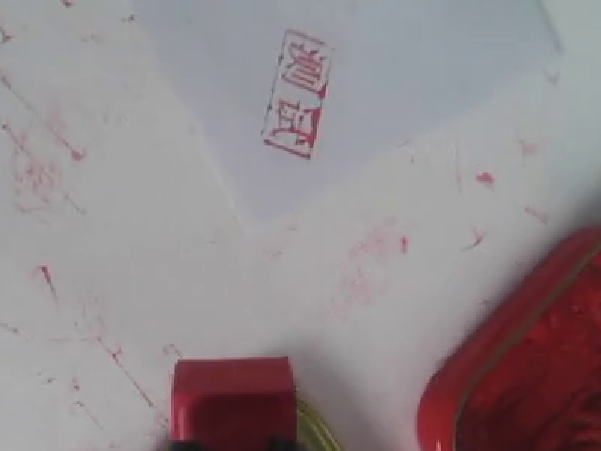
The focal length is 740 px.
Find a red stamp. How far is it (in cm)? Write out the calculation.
Position in the image: (299, 86)
Endpoints: (285, 149), (311, 37)
Apparent size = sqrt((311 - 285)^2 + (149 - 37)^2) = 115 px
Real size ≈ 4.0 cm
Distance = focal length * real size / apparent size = 740 * 4.0 / 115 = 25.7 cm
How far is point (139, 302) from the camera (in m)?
0.241
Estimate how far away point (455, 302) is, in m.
0.285
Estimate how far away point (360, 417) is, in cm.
27.1
